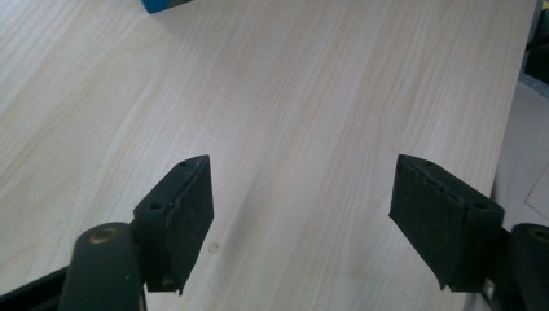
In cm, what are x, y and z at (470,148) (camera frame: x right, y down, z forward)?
(13.6, -0.5, 19.3)

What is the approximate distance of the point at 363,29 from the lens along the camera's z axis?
7.99 inches

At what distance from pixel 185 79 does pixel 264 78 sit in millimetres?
50

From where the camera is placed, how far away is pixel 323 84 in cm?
18.9

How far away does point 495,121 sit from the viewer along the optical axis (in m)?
0.20

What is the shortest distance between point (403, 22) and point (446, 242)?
0.19 m

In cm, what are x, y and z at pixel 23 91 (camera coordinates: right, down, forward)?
(-14.7, -3.8, 16.4)

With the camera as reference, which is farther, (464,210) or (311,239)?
(311,239)

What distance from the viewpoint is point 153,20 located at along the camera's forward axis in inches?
7.21

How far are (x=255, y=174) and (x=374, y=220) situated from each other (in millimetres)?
80

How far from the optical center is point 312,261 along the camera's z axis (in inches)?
6.48

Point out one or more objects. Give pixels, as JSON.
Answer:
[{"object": "book", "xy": [161, 4]}]

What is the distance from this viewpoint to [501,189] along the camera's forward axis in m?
0.27

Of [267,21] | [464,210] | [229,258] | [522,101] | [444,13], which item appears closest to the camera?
[464,210]

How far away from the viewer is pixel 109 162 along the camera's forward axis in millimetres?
161

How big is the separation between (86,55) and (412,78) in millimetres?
217

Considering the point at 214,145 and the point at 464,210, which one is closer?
the point at 464,210

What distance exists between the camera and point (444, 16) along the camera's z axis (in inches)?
8.43
